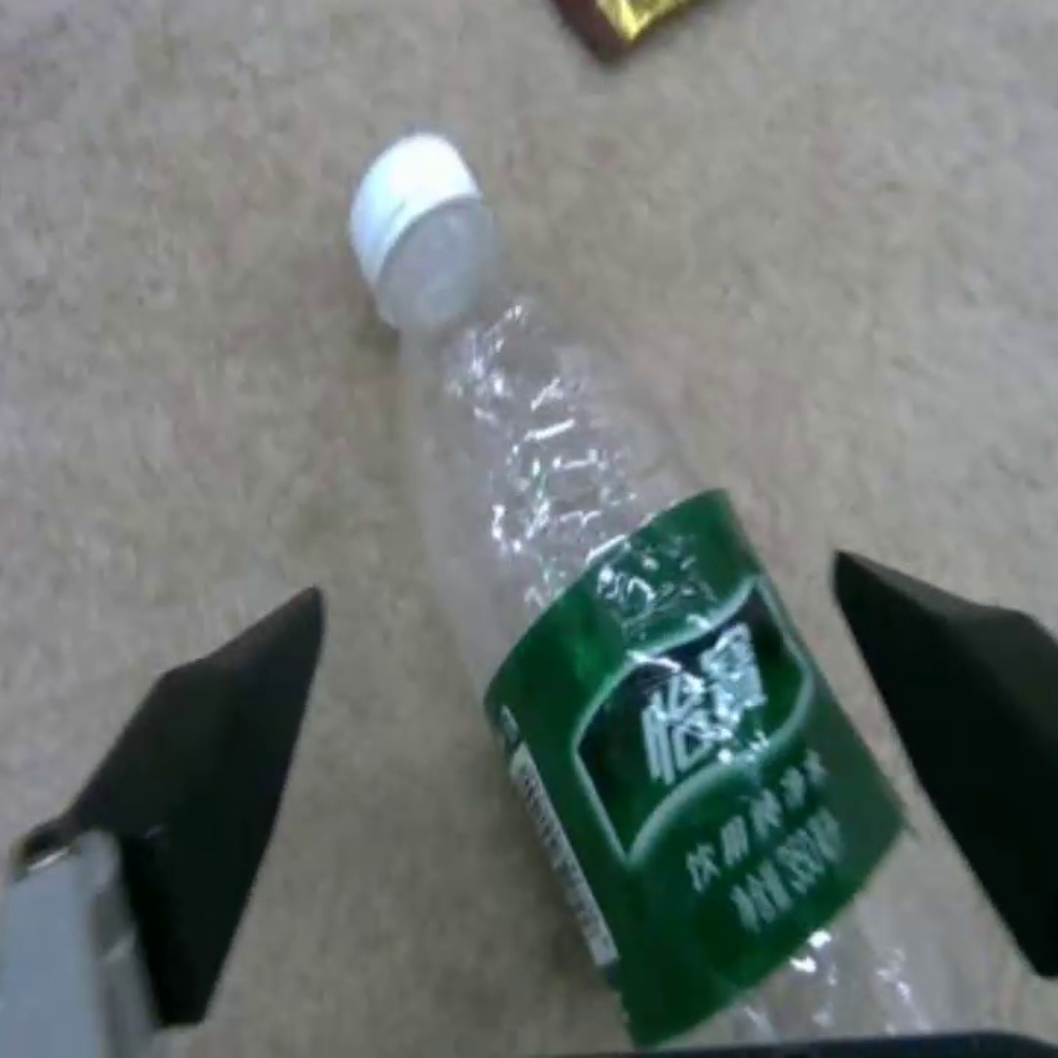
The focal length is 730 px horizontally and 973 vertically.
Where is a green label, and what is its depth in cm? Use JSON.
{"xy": [713, 810], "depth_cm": 10.8}
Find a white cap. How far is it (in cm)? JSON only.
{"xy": [419, 174], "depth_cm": 16.2}
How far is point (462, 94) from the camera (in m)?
0.226
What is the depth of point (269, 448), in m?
0.175
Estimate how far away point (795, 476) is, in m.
0.202
